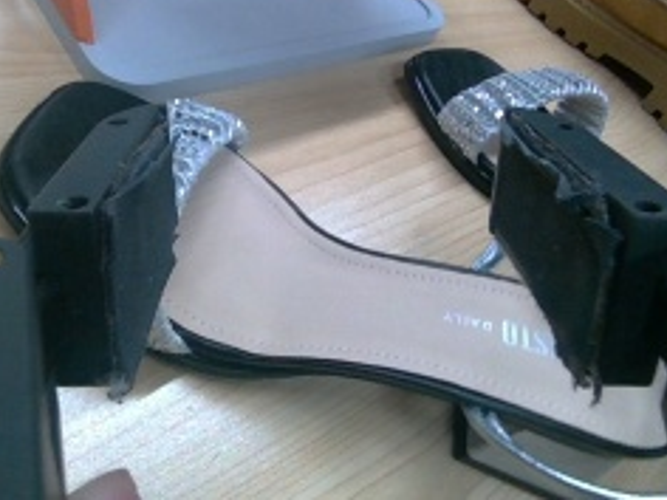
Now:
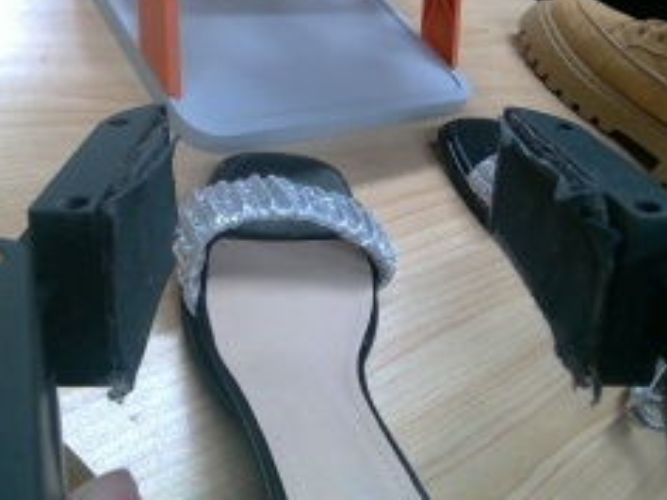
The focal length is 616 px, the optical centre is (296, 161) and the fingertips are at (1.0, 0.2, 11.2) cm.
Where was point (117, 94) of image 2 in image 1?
[20, 43]
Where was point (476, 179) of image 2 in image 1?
[446, 118]
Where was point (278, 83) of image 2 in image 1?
[216, 21]
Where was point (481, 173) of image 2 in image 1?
[453, 111]
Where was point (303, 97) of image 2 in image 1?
[246, 35]
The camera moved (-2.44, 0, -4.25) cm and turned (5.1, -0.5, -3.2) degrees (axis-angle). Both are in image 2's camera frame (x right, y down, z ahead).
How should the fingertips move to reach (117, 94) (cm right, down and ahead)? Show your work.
Match in image 1: (20, 43)
Lens distortion: small
With the camera's turn undone = (20, 43) rotated by (-5.1, 0.5, 3.2) degrees = (36, 85)
Parallax in x = 36 - 117 = -81 px
Pixels from centre = 36 - 296 = -260 px
Depth = (focal length * move right - pixels from centre * move ahead) / parallax = (616 * (-2.44) - (-260) * (-4.25)) / (-81) = (-1503.04 - 1105) / (-81) = -2608.04 / (-81) = 32.2 cm
Right of the camera = (x - centre x) * depth / focal length = (117 - 296) * 32.2 / 616 = -9.4 cm
Down from the camera = (y - centre y) * depth / focal length = (94 - 161) * 32.2 / 616 = -3.5 cm
From the fingertips = (right, down, depth) - fingertips = (-9.4, -3.5, 32.2) - (1.0, 0.2, 11.2) = (-10.4, -3.7, 21.0) cm
Would closing now pinch that exact spot? no
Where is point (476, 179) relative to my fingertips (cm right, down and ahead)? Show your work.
Match in image 1: (446, 118)
Lens distortion: small
With the camera's turn undone = (446, 118) rotated by (-5.1, 0.5, 3.2) degrees = (452, 181)
Parallax in x = 452 - 476 = -24 px
Pixels from centre = 452 - 296 = 156 px
Depth = (focal length * move right - pixels from centre * move ahead) / parallax = (616 * (-2.44) - 156 * (-4.25)) / (-24) = (-1503.04 - (-663)) / (-24) = -840.04 / (-24) = 35.0 cm
Right of the camera = (x - centre x) * depth / focal length = (476 - 296) * 35.0 / 616 = 10.2 cm
Down from the camera = (y - centre y) * depth / focal length = (179 - 161) * 35.0 / 616 = 1.0 cm
From the fingertips = (right, down, depth) - fingertips = (10.2, 1.0, 35.0) - (1.0, 0.2, 11.2) = (9.2, 0.8, 23.8) cm
Would closing now pinch that exact spot? no
